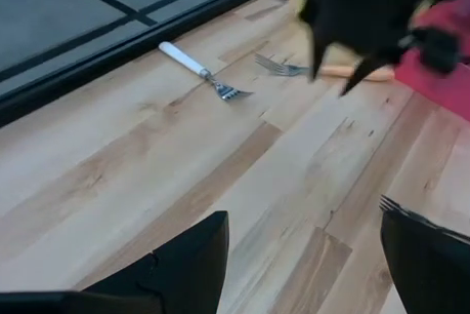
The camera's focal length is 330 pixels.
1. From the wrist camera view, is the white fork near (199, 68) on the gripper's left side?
yes
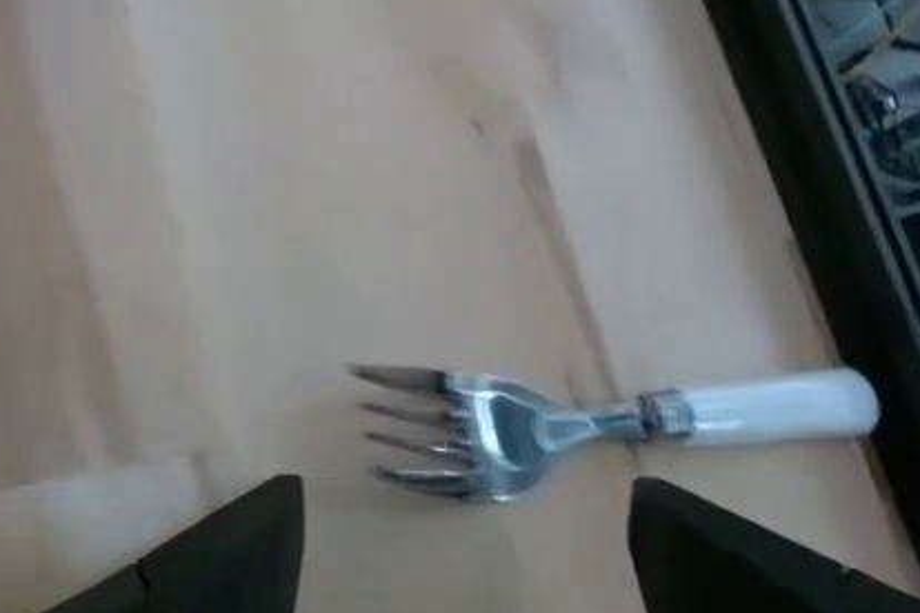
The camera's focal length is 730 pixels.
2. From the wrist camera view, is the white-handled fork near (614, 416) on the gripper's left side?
no
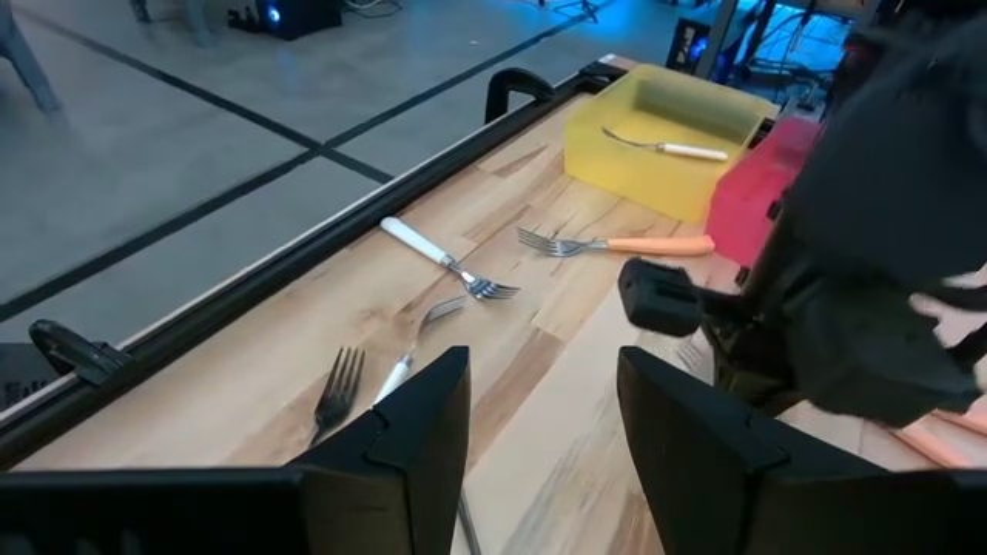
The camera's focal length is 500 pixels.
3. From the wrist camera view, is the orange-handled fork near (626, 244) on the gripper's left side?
no
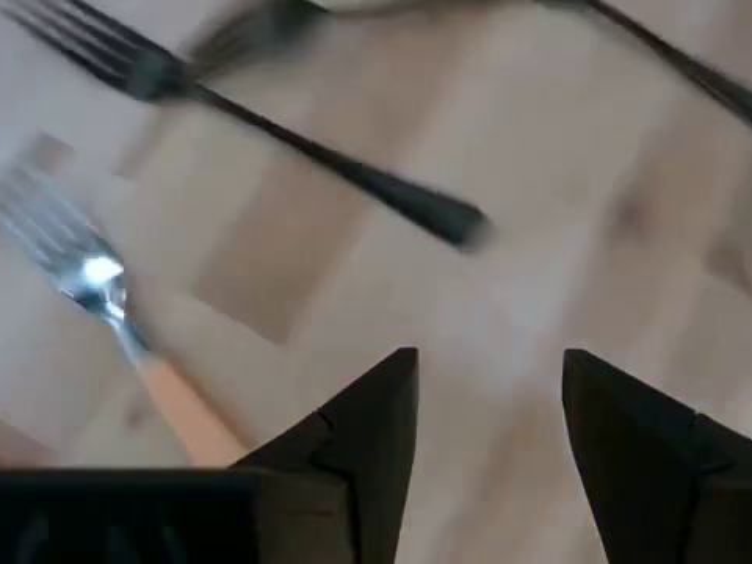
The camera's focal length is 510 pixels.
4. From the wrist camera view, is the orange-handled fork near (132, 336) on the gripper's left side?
yes
